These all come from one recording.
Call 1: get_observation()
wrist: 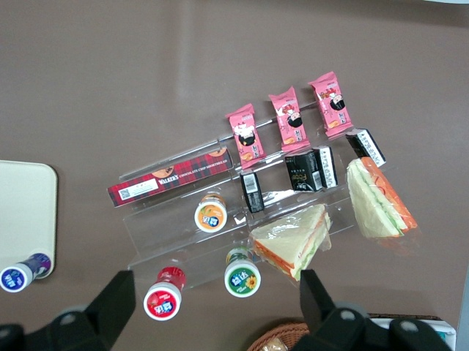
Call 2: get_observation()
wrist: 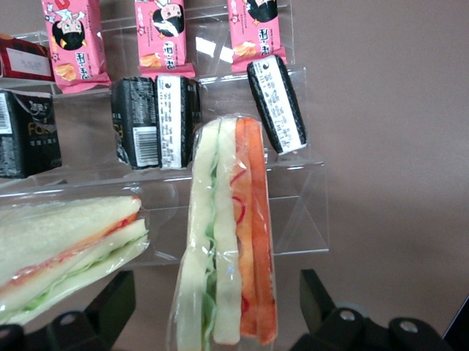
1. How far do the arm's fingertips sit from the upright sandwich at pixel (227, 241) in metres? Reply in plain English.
Distance from the claw tips to the upright sandwich at pixel (227, 241) is estimated at 0.018 meters.
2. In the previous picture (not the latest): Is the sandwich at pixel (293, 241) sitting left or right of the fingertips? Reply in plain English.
To grasp the sandwich at pixel (293, 241), the jaws have to slide right.
